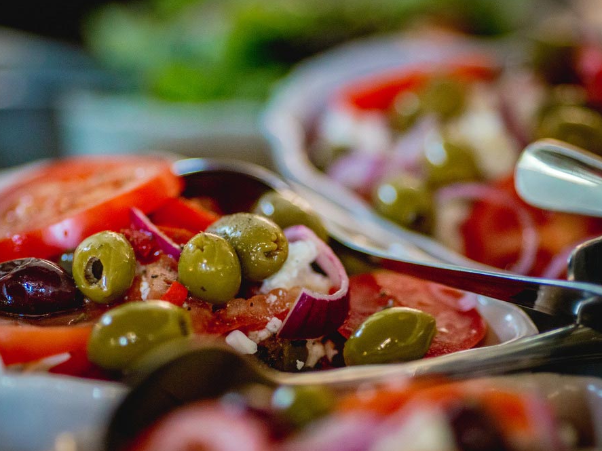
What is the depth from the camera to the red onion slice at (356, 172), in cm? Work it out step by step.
Opposite edges: (335, 161), (375, 181)
True span parallel to the image plane: about 1.7 cm
Span in pixels = sqrt((375 - 335)^2 + (181 - 161)^2) = 45 px
Focal length: about 1210 px
Distance = focal length * true span / span in pixels = 1210 * 1.7 / 45 = 45.7 cm
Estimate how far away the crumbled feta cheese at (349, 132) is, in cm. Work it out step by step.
Opposite edges: (318, 127), (390, 135)
True span parallel to the image plane: about 2.9 cm
Span in pixels = sqrt((390 - 318)^2 + (135 - 127)^2) = 72 px
Distance = focal length * true span / span in pixels = 1210 * 2.9 / 72 = 48.7 cm
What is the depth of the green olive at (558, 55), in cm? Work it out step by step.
Opposite edges: (557, 17), (557, 84)
True span parallel to the image plane: about 2.9 cm
Span in pixels = 84 - 17 = 67 px
Distance = focal length * true span / span in pixels = 1210 * 2.9 / 67 = 52.4 cm
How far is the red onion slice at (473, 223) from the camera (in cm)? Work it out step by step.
Opposite edges: (434, 229), (537, 229)
True span parallel to the image plane: about 3.5 cm
Span in pixels = 537 - 434 = 103 px
Distance = focal length * true span / span in pixels = 1210 * 3.5 / 103 = 41.1 cm
